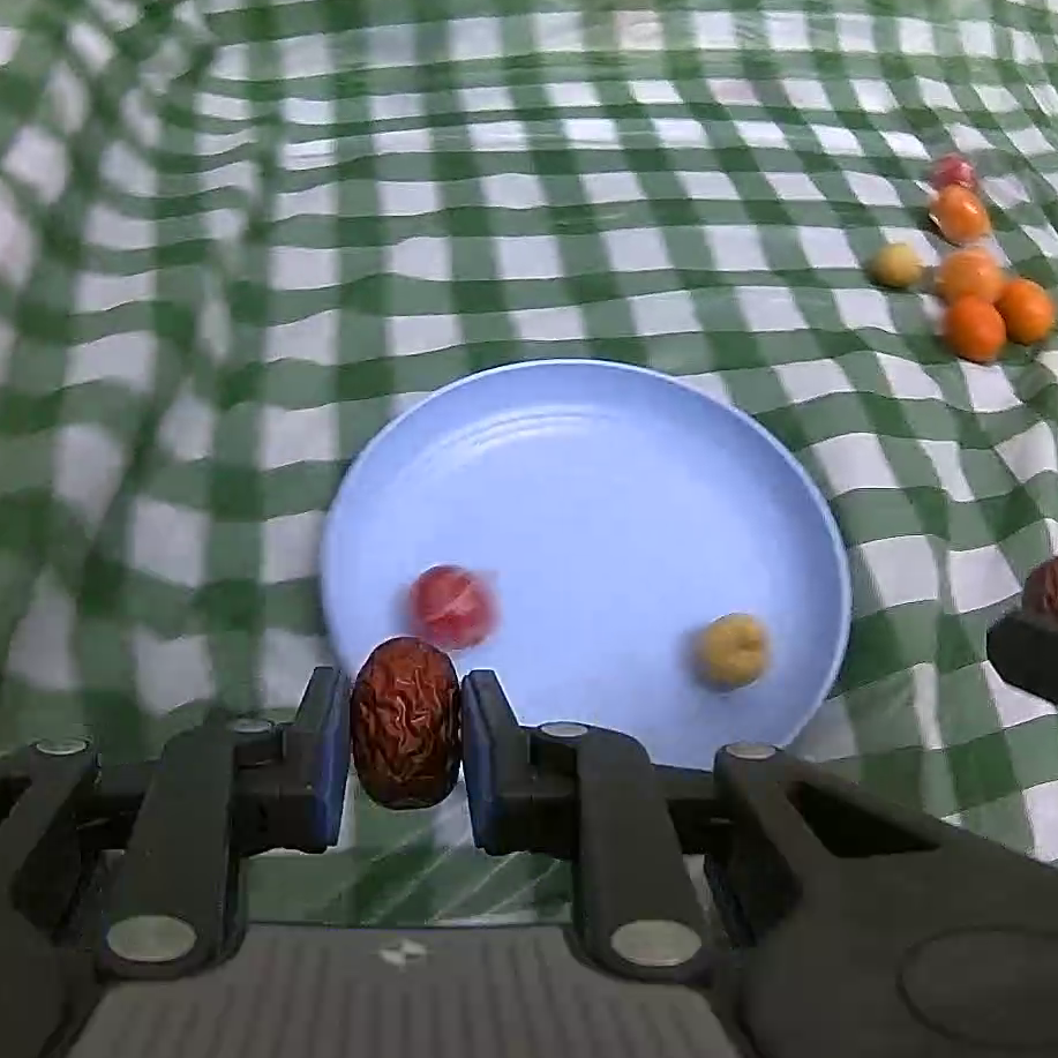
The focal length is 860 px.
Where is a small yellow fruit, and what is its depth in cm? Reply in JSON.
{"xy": [898, 264], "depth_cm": 42.5}
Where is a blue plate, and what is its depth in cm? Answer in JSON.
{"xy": [622, 509], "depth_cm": 34.6}
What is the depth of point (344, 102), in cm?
56.1
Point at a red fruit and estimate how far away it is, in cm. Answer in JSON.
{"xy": [449, 603], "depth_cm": 29.8}
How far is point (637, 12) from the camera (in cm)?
55.4
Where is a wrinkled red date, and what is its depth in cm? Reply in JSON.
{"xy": [405, 697], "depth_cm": 13.5}
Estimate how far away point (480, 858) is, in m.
0.263
